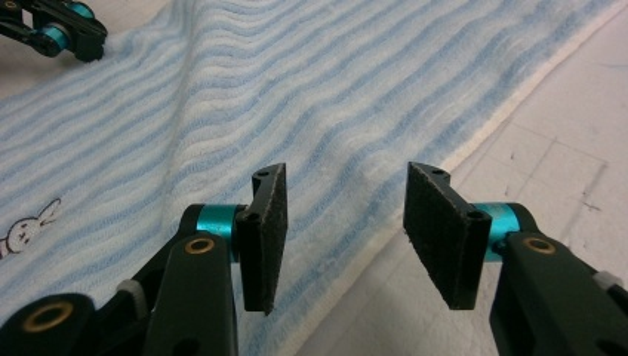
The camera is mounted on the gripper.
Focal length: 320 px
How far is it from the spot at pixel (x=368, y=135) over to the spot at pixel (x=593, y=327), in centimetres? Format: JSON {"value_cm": 11.7}
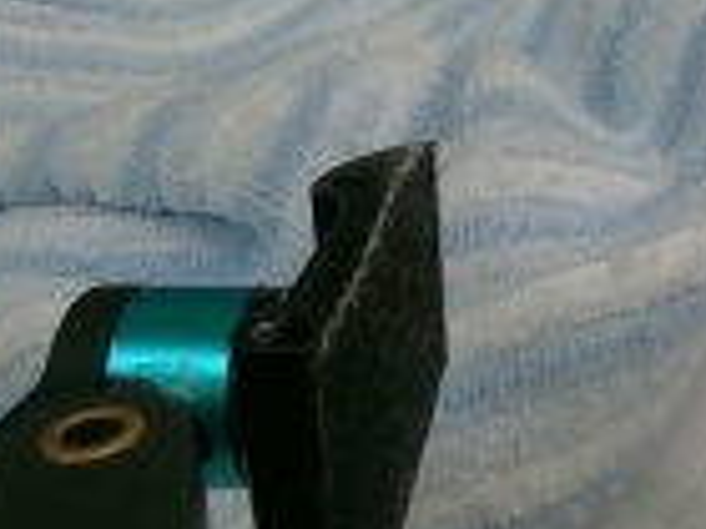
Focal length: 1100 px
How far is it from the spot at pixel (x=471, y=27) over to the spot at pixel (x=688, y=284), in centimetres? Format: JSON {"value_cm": 8.1}
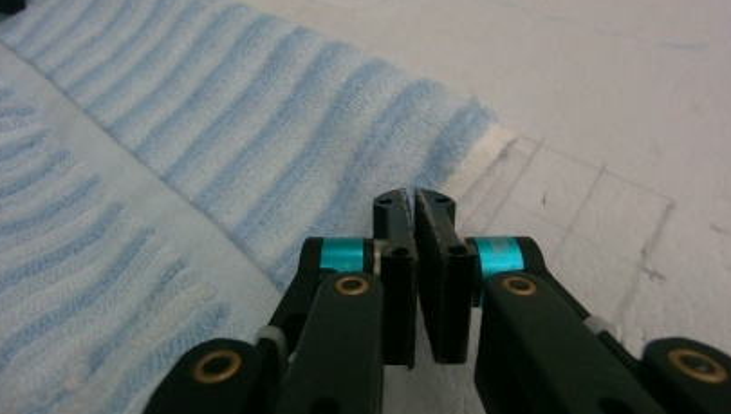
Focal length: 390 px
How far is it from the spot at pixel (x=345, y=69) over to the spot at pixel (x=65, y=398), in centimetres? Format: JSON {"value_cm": 13.2}
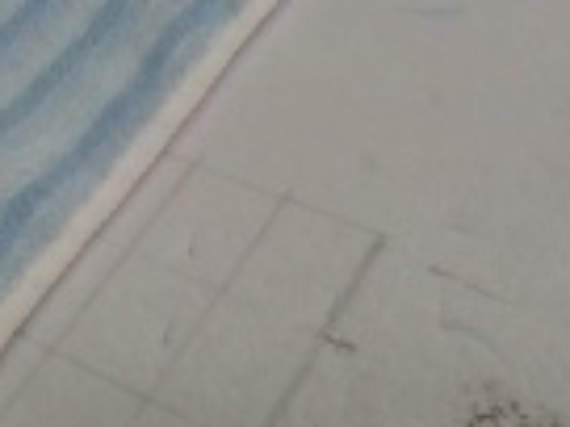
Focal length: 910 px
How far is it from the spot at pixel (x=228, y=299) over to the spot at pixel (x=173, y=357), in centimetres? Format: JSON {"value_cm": 1.5}
